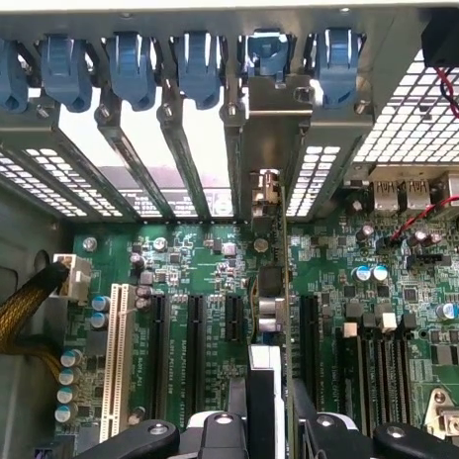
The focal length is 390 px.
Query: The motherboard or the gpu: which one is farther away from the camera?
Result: the motherboard
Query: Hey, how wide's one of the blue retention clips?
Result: approx. 0.5 inches
